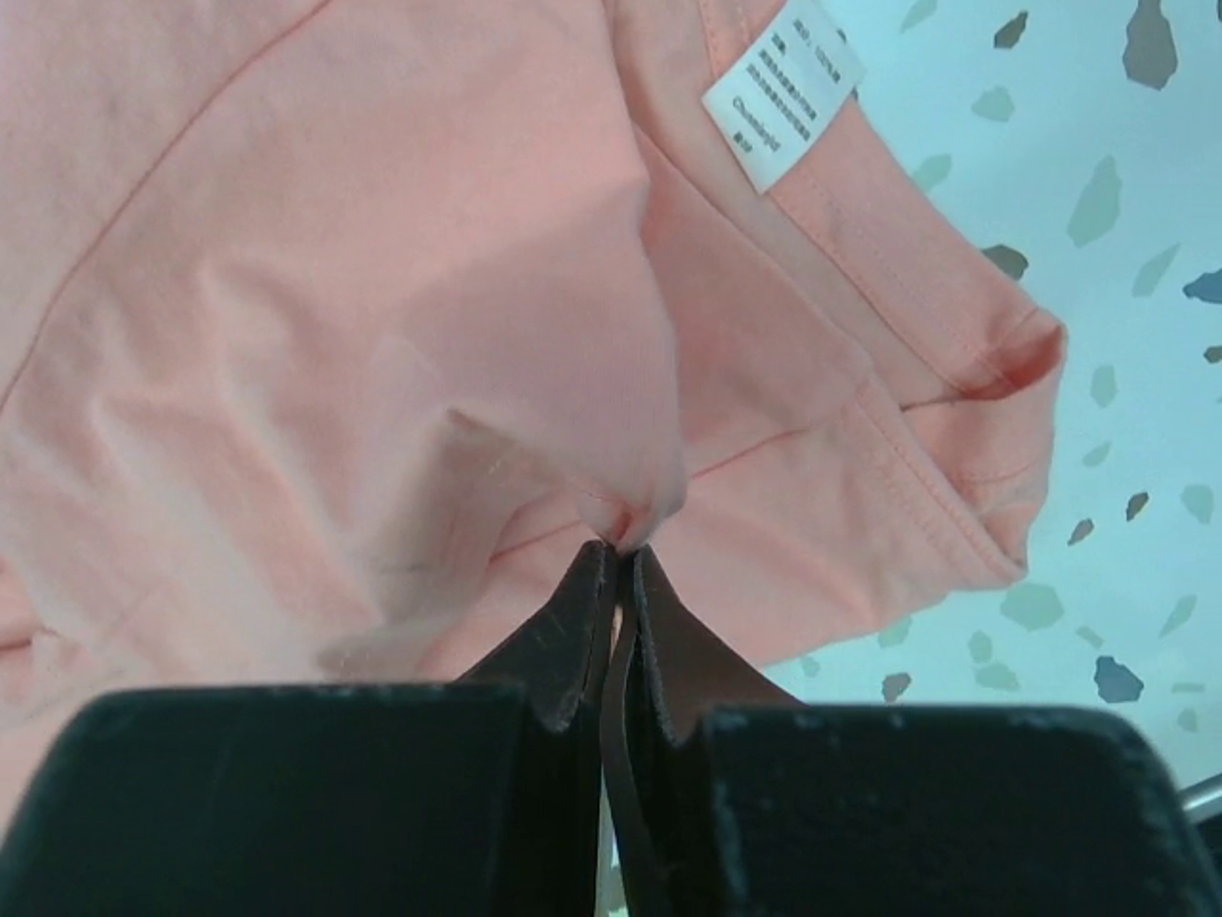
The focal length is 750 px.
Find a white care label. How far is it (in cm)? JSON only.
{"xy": [787, 86], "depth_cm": 16.3}
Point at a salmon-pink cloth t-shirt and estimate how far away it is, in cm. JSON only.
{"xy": [396, 297], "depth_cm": 17.4}
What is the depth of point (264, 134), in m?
0.163
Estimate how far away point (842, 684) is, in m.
0.229
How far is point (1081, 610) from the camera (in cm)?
22.3
